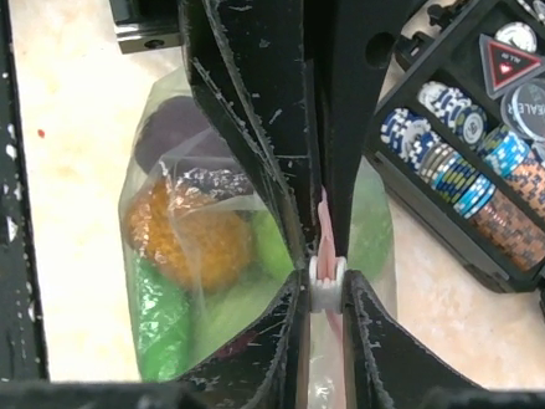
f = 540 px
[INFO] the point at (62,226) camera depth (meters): 0.446
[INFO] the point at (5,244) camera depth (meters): 0.436
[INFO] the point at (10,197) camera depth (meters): 0.442
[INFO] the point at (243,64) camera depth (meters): 0.113
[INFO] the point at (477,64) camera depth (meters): 0.478
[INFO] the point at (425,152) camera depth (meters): 0.438
